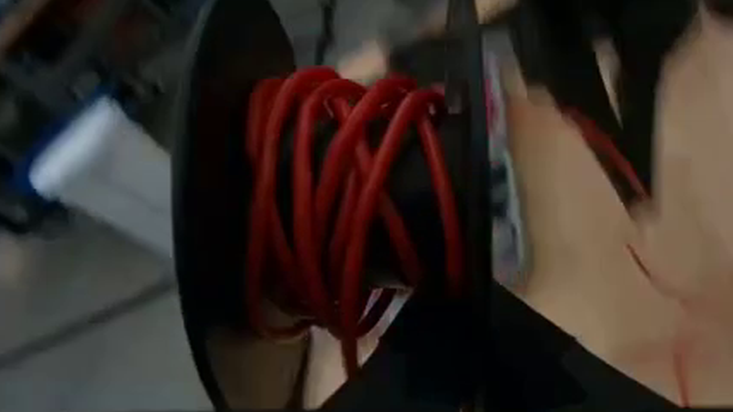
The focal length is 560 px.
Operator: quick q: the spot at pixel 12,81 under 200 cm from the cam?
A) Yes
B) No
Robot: B
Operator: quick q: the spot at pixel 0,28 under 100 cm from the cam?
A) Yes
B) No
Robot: B
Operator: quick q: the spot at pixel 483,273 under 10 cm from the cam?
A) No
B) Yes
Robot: B
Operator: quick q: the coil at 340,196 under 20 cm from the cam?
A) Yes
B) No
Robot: A
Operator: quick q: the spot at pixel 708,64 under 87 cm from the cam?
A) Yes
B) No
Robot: A
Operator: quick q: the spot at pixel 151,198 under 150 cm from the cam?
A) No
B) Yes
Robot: A
